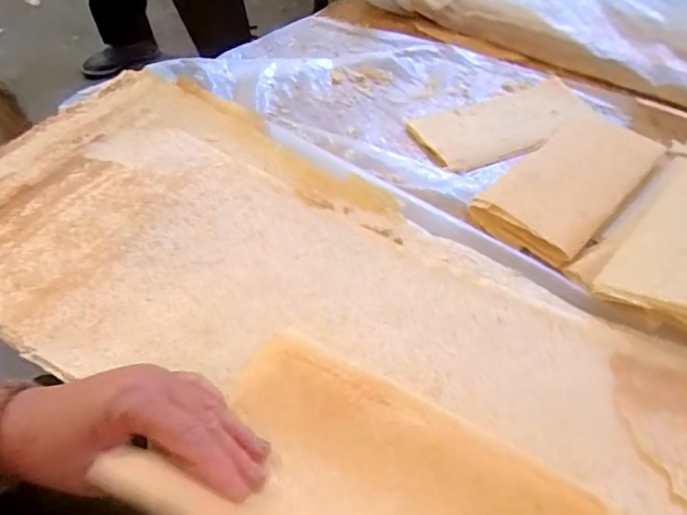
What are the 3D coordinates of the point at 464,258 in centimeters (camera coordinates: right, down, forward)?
(11.5, 0.1, 49.5)

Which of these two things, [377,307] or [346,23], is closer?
[377,307]

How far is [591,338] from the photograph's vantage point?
442 millimetres

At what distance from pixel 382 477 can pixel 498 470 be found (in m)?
0.08

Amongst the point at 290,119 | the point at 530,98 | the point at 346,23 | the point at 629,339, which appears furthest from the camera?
the point at 346,23

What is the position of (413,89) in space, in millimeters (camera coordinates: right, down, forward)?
(103, -247, 761)

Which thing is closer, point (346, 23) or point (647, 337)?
point (647, 337)

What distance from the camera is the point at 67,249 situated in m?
0.46

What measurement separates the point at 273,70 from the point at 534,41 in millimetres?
422

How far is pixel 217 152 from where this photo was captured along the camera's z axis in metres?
0.56

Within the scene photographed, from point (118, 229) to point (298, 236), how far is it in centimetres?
16.6

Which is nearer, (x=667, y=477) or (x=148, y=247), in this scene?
(x=667, y=477)

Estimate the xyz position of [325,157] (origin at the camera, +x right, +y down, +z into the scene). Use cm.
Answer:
(-2.0, -11.2, 57.6)

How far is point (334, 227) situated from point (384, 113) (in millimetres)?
267

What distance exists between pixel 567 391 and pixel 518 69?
1.879 ft

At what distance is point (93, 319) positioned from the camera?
16.88 inches

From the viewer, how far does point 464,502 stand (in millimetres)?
346

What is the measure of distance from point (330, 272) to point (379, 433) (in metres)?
0.16

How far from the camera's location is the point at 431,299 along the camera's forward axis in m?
0.46

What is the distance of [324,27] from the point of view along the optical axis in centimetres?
85.4

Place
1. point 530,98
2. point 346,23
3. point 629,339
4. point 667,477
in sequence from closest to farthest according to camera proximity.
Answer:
point 667,477, point 629,339, point 530,98, point 346,23

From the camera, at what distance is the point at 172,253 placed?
1.563 ft

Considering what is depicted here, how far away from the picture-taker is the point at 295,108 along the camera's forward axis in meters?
0.69
